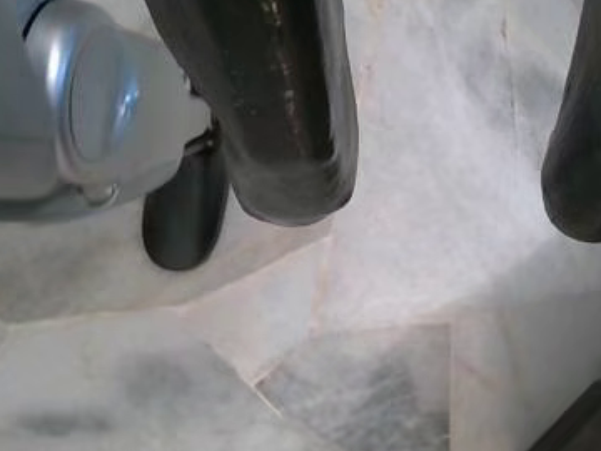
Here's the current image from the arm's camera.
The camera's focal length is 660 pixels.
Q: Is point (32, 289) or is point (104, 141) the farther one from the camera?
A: Point (32, 289).
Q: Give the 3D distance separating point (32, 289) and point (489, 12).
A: 501 mm.
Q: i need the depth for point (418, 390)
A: 626 mm.
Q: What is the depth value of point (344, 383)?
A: 624 mm.
